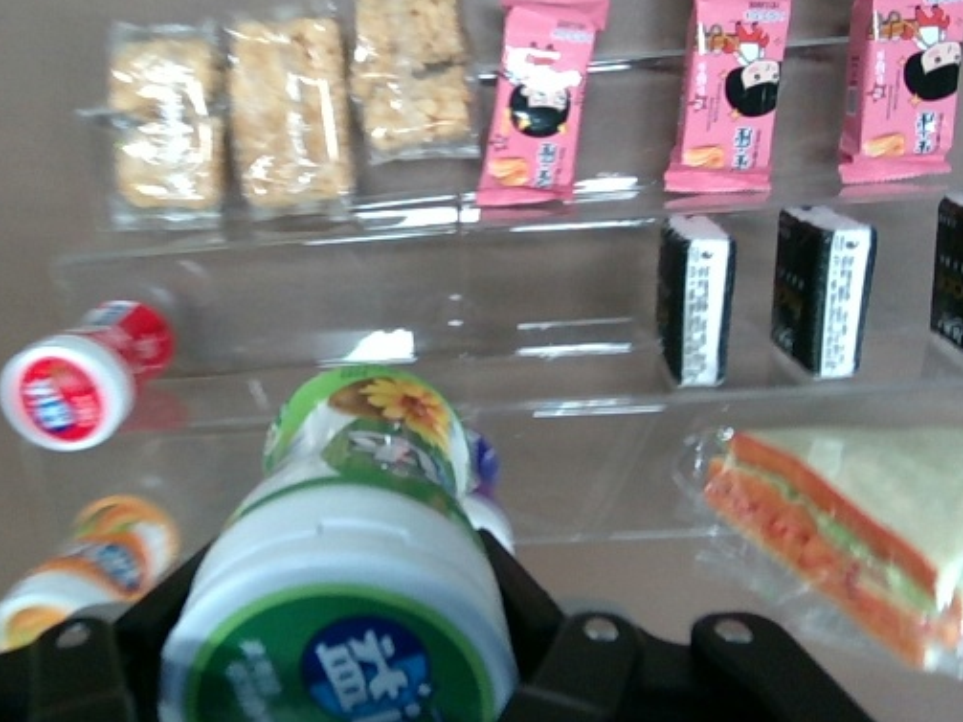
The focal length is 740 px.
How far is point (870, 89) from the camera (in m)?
0.394
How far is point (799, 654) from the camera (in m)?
0.095
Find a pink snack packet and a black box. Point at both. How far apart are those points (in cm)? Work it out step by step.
Pink snack packet: pixel (552, 29), depth ≈ 39.1 cm
Black box: pixel (826, 249), depth ≈ 33.7 cm
Gap in the image plane ≈ 16.7 cm
Depth gap = 39.1 - 33.7 = 5.4 cm
Distance = sqrt(gap in the image plane^2 + depth gap^2) = sqrt(16.7^2 + 5.4^2) = 17.6 cm
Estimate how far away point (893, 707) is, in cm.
56.3
